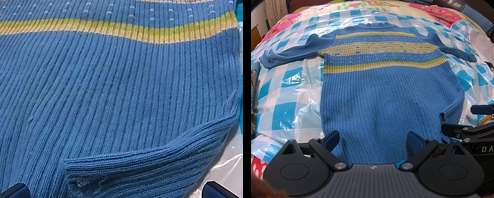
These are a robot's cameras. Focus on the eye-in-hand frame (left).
Input: what depth is the blue ribbed sweater located at column 79, row 83 at
Answer in cm. Digits only.
Output: 22.3
Input: the depth at point column 227, row 172, in cm? Digits only.
Output: 17.0
Input: the depth at point column 211, row 135, in cm? Digits only.
Output: 17.0
Input: Determine whether point column 29, row 166 is positioned at a distance of less than 31 cm from the camera.
Output: yes
Input: Could you tell me how far apart point column 227, row 172 and the blue ribbed sweater located at column 79, row 83 really are, in cm? Digits only.
Output: 13.1
Input: Give me the depth of point column 70, row 69. Answer in cm. Digits only.
Output: 23.2
Input: Give me the depth of point column 176, row 169. Answer in cm. Digits only.
Output: 16.7
